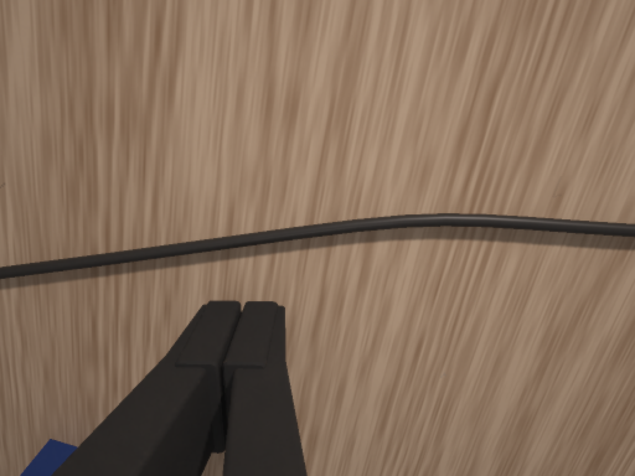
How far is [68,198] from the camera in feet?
0.34

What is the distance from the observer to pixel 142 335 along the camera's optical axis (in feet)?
0.38

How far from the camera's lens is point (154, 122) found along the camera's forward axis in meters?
0.10

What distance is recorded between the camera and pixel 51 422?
0.13m

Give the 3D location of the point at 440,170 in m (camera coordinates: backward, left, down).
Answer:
(-0.098, -0.031, -0.017)

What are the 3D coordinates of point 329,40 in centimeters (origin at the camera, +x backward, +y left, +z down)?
(-8.9, -0.3, -4.5)

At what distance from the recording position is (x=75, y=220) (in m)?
0.10

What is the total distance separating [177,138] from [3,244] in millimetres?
59

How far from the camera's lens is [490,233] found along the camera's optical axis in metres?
0.10

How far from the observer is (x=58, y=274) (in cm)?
11.0

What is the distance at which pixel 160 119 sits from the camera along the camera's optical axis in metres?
0.10

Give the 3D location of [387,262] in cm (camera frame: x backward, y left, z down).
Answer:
(-10.7, -1.9, 0.7)

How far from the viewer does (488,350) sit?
11.5 cm
